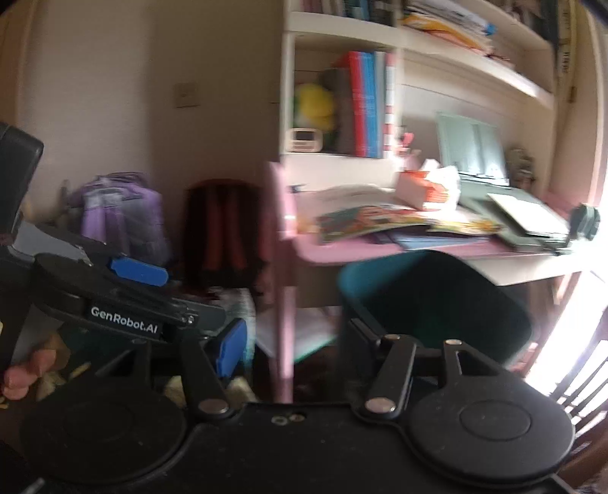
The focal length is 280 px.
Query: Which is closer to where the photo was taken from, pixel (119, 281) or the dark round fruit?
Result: dark round fruit not found
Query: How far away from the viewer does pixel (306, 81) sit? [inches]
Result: 29
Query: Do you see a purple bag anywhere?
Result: yes
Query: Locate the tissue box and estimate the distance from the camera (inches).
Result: (422, 186), 20 in
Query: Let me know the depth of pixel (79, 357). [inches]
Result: 23
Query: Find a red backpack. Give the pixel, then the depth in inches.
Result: (224, 232), 34 in
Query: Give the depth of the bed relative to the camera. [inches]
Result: not in this picture
